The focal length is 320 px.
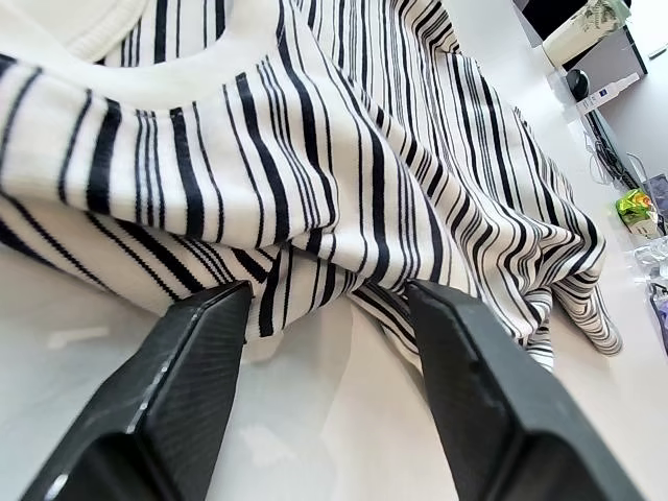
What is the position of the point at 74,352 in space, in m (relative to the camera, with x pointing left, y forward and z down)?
(0.061, 0.075, 0.020)

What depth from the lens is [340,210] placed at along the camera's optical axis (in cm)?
10.4

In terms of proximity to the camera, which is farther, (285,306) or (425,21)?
(425,21)

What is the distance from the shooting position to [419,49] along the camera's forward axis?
0.247m

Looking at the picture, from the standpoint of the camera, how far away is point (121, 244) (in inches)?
3.10

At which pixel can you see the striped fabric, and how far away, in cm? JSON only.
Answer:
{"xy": [312, 177], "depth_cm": 10.1}

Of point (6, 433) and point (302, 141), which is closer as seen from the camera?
point (6, 433)

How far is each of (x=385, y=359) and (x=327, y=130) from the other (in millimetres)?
91

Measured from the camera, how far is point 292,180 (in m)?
0.096

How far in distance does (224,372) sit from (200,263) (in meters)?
0.029

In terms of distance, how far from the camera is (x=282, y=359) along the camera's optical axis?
0.346 ft

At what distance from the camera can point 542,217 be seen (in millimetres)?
217

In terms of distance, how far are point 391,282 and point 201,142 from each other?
72 mm

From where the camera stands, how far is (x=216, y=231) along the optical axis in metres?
0.083

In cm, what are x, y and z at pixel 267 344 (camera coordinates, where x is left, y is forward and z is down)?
(2.1, 10.3, 2.5)

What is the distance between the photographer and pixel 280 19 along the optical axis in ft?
0.389

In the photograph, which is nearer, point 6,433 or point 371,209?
point 6,433

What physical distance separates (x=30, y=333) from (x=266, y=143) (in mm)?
77
